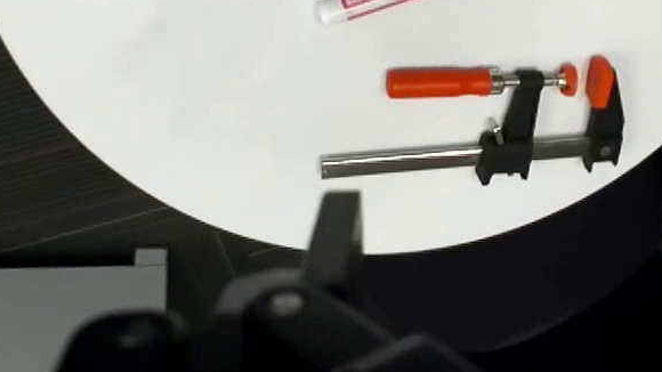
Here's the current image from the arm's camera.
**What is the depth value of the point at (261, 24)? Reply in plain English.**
The point at (261, 24) appears at a camera distance of 60.9 cm.

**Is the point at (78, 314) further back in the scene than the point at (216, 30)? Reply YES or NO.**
YES.

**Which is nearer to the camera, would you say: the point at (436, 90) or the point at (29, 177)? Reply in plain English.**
Looking at the point at (436, 90) and the point at (29, 177), the camera sits closer to the point at (436, 90).

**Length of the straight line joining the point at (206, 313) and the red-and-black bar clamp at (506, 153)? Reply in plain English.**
Measured in 3D, the distance from the point at (206, 313) to the red-and-black bar clamp at (506, 153) is 112.3 cm.

